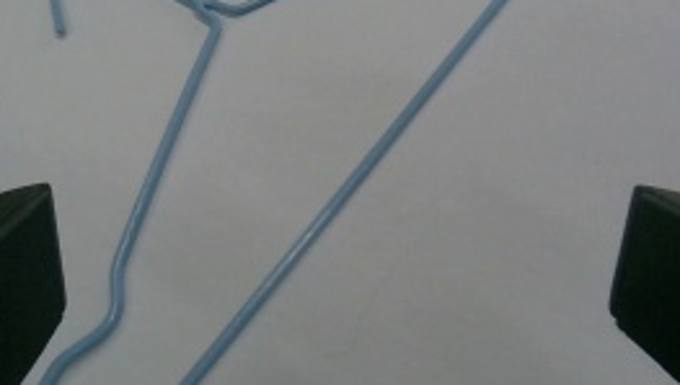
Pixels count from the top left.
(1) Given 18 inches, is the surface at (195, 192) nearer the camera than that? Reply YES or NO.
Solution: YES.
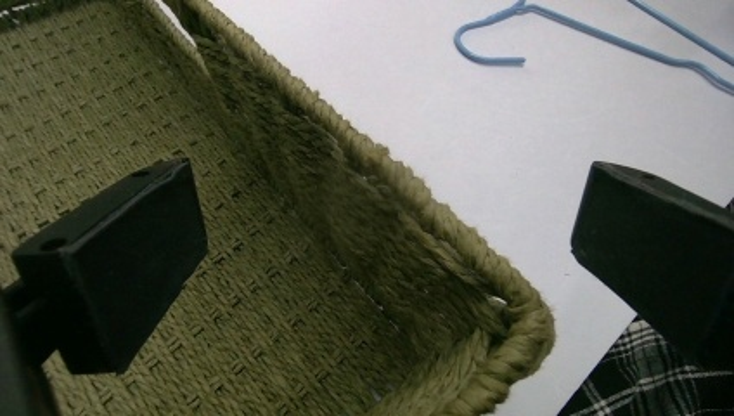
(2) Given 3 inches, is the surface at (371, 279) nearer the camera than that? Reply YES or NO.
Solution: NO.
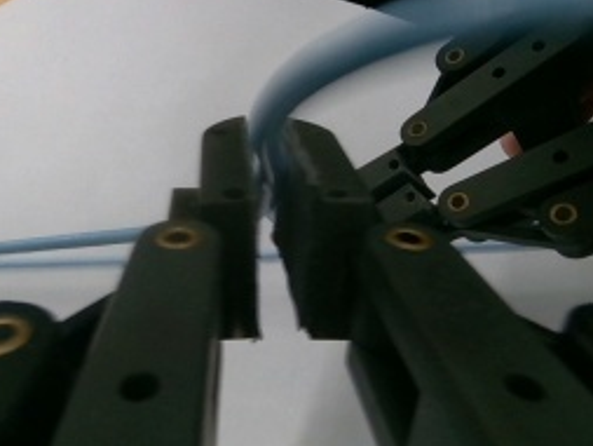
(3) Given 5 inches, is the surface at (521, 271) nearer the camera than that? Reply YES or NO.
Solution: NO.
